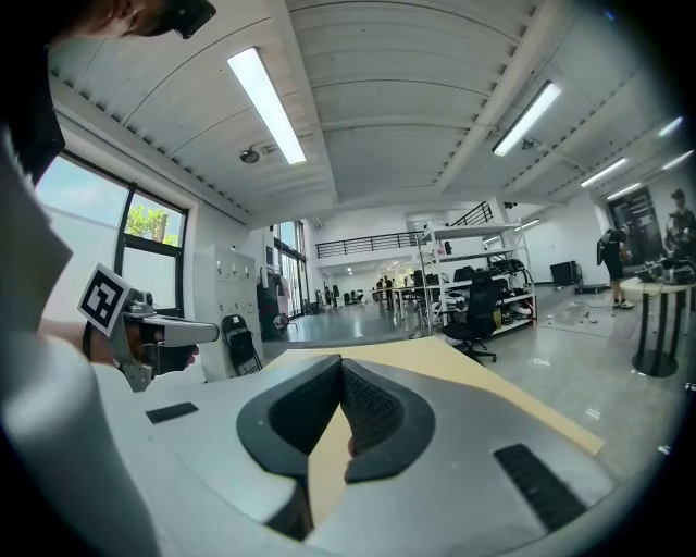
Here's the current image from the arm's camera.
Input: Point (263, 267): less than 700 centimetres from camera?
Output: yes
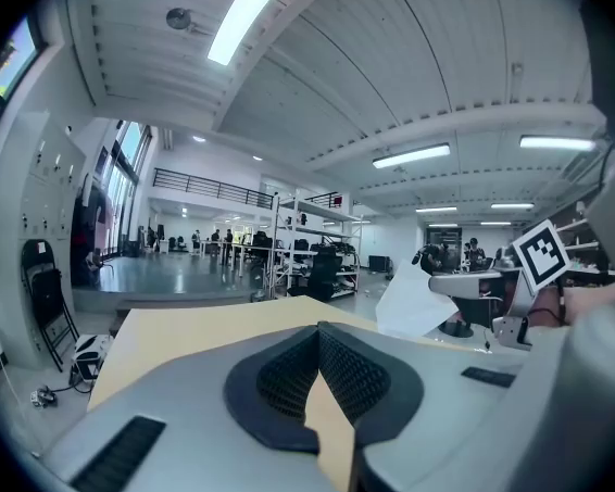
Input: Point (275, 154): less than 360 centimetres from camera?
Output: yes
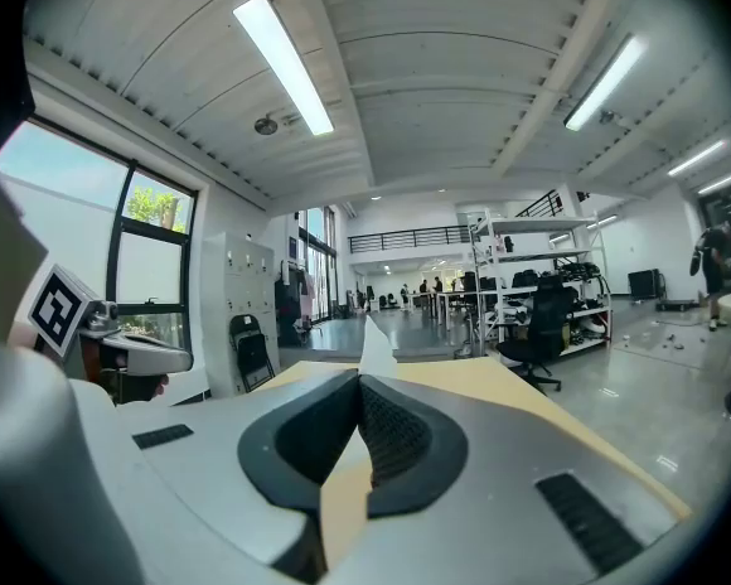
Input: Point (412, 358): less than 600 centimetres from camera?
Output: yes
